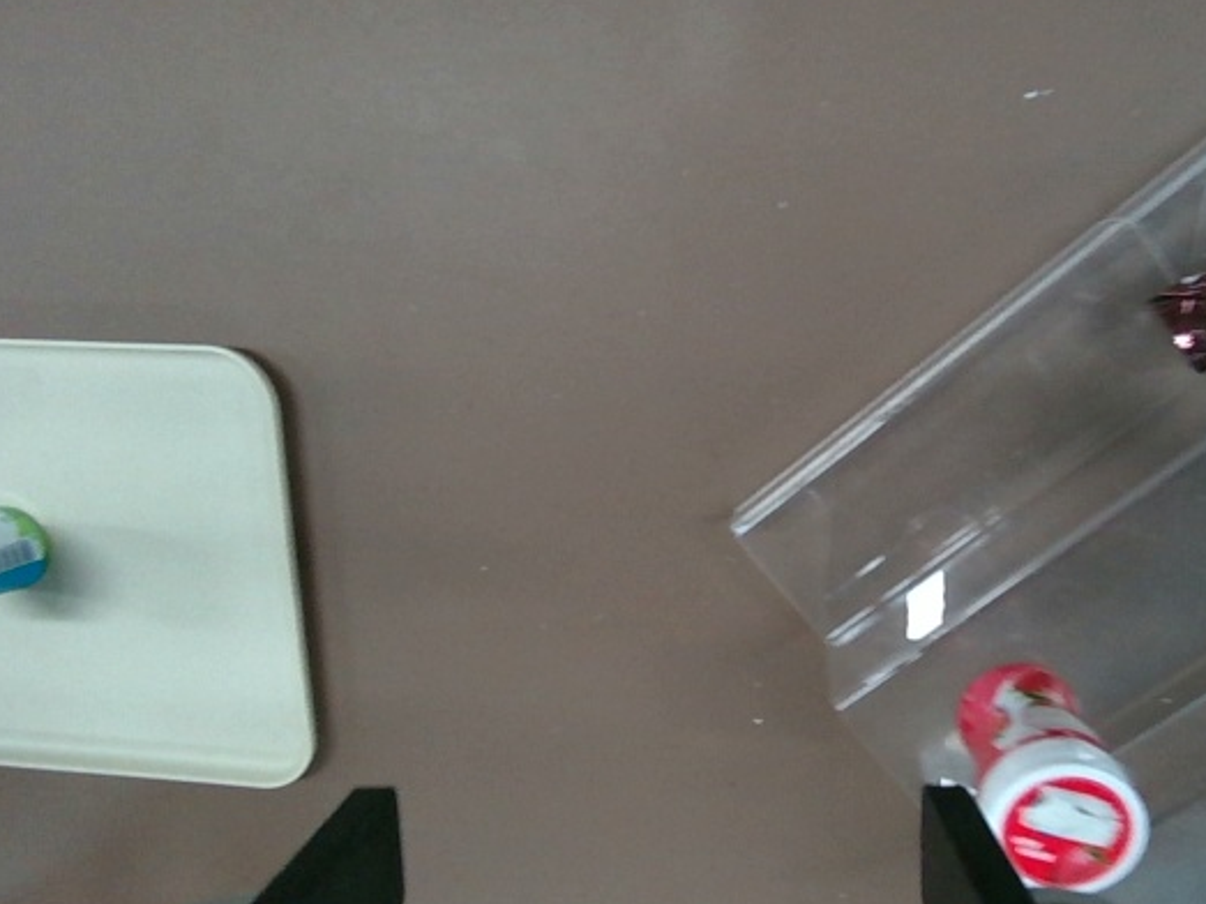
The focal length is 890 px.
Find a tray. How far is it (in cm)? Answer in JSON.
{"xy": [181, 628], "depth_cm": 52.1}
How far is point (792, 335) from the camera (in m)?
0.44
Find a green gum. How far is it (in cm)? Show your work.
Location: (3, 552)
Opposite edges: (11, 508), (11, 591)
Span in the image = 591 - 508 = 83 px
Physical span ≈ 4.8 cm
Depth = focal length · physical span / span in the image = 890 · 4.8 / 83 = 51.5 cm
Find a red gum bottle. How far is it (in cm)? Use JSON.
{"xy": [1050, 780], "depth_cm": 30.4}
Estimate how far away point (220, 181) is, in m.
0.45
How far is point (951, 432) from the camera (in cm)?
44.7
